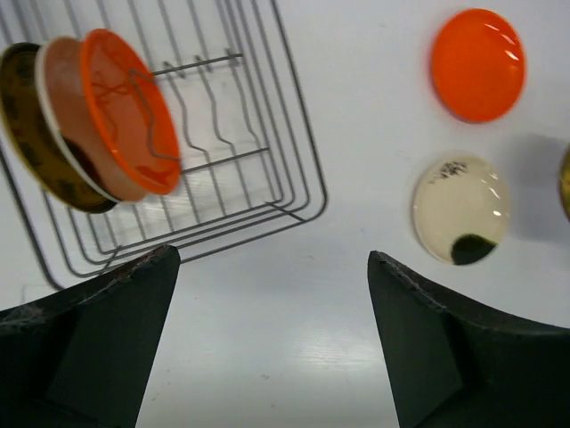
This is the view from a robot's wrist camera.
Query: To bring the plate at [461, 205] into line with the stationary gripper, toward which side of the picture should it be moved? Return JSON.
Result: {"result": "left"}
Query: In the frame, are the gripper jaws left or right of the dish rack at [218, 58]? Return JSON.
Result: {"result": "right"}
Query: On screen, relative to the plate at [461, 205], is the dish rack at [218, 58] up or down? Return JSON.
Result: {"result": "up"}
